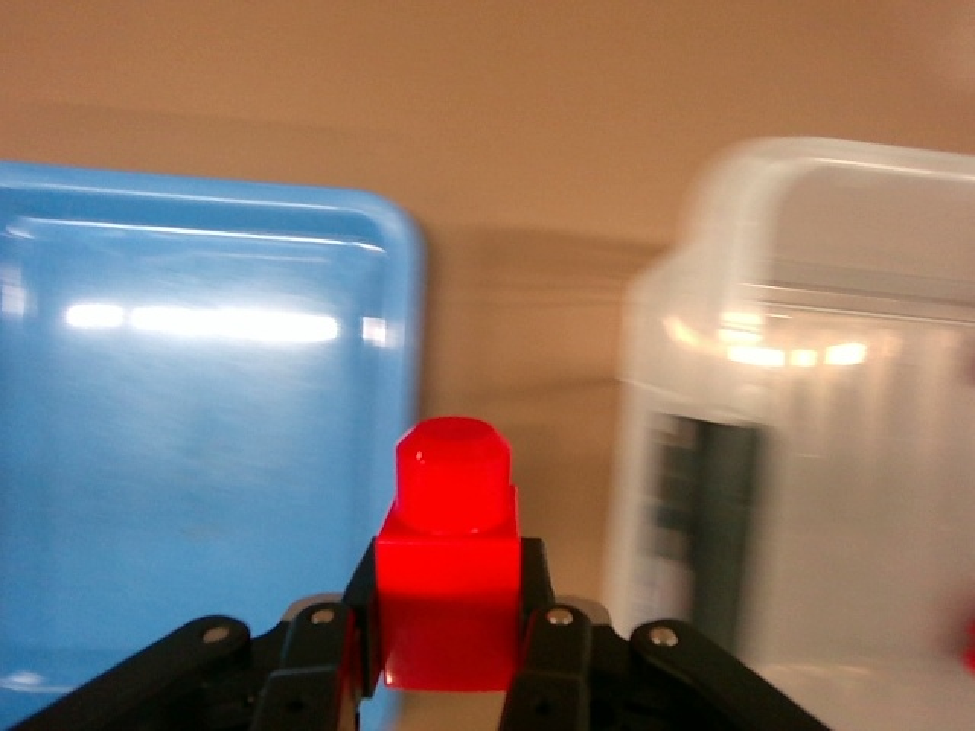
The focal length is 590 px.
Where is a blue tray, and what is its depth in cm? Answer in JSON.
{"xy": [207, 335], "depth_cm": 35.3}
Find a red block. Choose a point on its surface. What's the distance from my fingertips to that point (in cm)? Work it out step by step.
Where the fingertips would meet: at (455, 595), depth ≈ 16.4 cm
Red block: at (448, 544), depth ≈ 12.3 cm
Ahead = object depth - fingertip depth = 12.3 - 16.4 = -4.1 cm
Right of the fingertips ≈ 0.1 cm
Down from the fingertips ≈ -2.6 cm
Straight-line distance = √(ahead² + right² + down²) = √((-4.1)² + 0.1² + (-2.6)²) = 4.9 cm
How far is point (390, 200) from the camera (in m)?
0.36
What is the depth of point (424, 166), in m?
0.36
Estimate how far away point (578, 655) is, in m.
0.10
